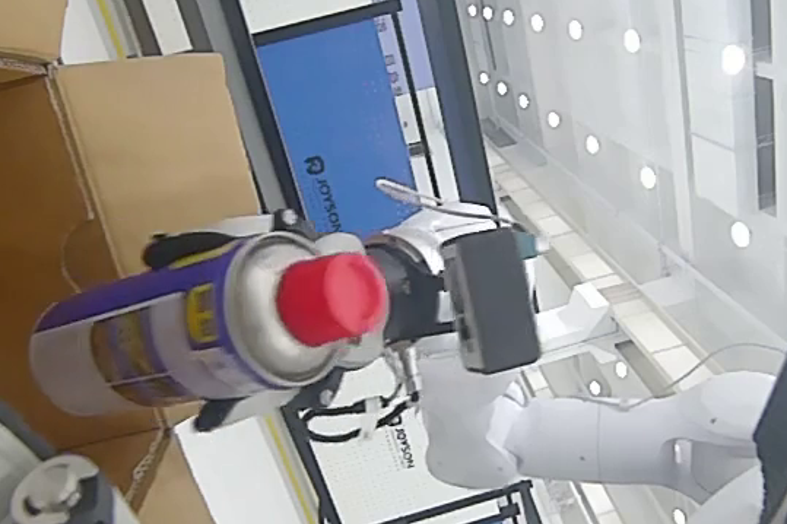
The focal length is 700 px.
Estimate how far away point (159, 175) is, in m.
0.439
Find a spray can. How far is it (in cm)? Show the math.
Position in the image: (259, 313)
Edge pixels: (194, 255), (221, 399)
Size in pixels = sqrt((221 - 194)^2 + (399 - 255)^2) = 147 px
Real size: about 5.9 cm
Depth = focal length * real size / size in pixels = 700 * 5.9 / 147 = 28.1 cm
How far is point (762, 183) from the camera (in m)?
6.554
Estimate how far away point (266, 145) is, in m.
1.261
